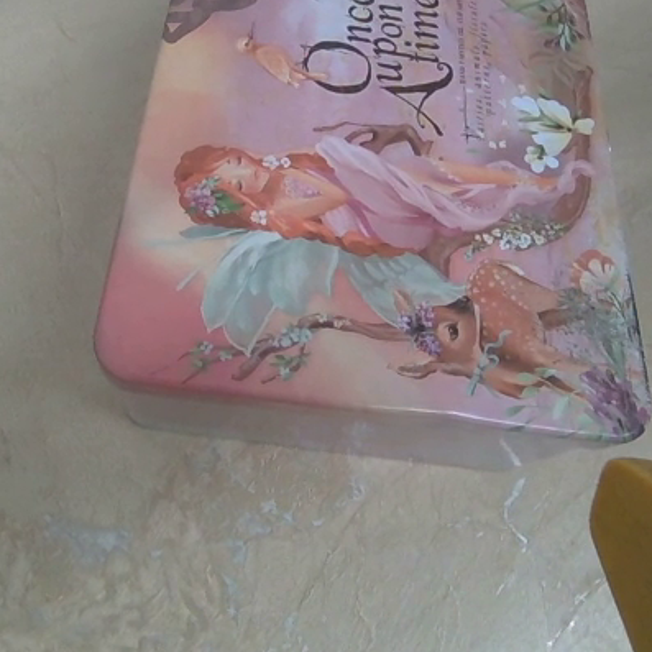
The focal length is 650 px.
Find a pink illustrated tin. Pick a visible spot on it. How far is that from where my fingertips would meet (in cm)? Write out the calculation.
Where the fingertips would meet: pixel (277, 501), depth ~ 9.3 cm
Pink illustrated tin: pixel (370, 258), depth ~ 21.6 cm
Forward = object depth - fingertip depth = 21.6 - 9.3 = 12.3 cm
Right of the fingertips ~ 3.4 cm
Down from the fingertips ~ -3.6 cm
Straight-line distance = sqrt(forward**2 + right**2 + down**2) = sqrt(12.3**2 + 3.4**2 + (-3.6)**2) = 13.3 cm
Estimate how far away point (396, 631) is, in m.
0.24
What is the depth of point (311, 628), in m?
0.24
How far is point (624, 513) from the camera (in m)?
0.09
